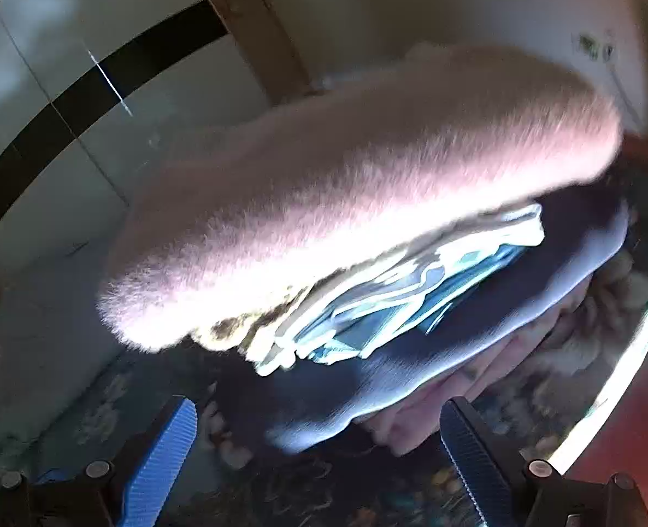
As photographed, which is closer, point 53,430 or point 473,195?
point 473,195

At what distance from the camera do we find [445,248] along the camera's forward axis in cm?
18.4

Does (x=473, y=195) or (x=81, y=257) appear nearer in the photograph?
(x=473, y=195)

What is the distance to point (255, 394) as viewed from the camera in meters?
0.238

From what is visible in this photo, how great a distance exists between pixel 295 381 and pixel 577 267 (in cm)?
22.7

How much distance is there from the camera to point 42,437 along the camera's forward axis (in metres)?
0.534

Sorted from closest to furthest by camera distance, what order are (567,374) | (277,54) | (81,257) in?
(567,374) < (81,257) < (277,54)

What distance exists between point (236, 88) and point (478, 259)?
79.14 inches

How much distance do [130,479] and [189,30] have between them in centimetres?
213.1

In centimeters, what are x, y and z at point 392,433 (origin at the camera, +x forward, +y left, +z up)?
(25.2, -5.9, -14.2)

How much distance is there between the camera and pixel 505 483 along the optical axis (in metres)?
0.056

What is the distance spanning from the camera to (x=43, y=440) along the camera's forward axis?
527 mm

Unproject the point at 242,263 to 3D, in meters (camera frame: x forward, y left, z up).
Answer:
(0.138, 0.034, 0.000)

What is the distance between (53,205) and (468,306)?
2006 mm

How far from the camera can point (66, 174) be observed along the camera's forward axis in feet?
4.534

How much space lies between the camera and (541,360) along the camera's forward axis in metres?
0.257

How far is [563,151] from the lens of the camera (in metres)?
0.119

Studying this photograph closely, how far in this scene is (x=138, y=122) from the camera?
1.529m

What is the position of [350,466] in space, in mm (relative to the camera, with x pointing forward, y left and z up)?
(266, -26, -184)

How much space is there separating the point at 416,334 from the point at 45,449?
886 millimetres

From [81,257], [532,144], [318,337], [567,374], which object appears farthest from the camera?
[81,257]

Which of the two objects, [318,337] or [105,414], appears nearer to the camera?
[318,337]

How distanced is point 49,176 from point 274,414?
1916 millimetres
